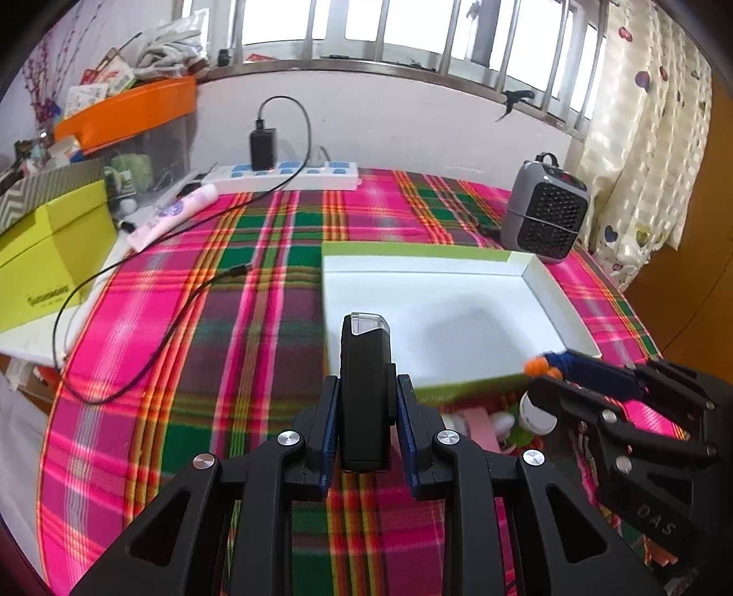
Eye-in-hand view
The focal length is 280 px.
Can you estimate how far the surface at (226,505) is from the surface at (230,151) (centimetres)? Format: JSON

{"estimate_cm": 62.4}

Please report the distance between the lens and the surface at (227,336). Give it in centimetres. Format: JSON

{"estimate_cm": 20.6}

Give me the depth of the surface at (230,151). Give it in centimetres. Format: JSON

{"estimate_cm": 47.7}

Estimate depth: the surface at (226,505). Give it in centimetres. Format: JSON

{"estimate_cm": 6.0}

How far is the surface at (450,346) from me, looking through this camera (centimetres)? Format: JSON

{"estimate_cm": 22.3}

what is distance of the surface at (209,322) to the camera
Give it in centimetres. Format: JSON

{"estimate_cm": 21.2}

I want to know how far the surface at (576,477) is from the surface at (227,336). Give it in centimetres. Format: JSON

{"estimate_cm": 30.4}

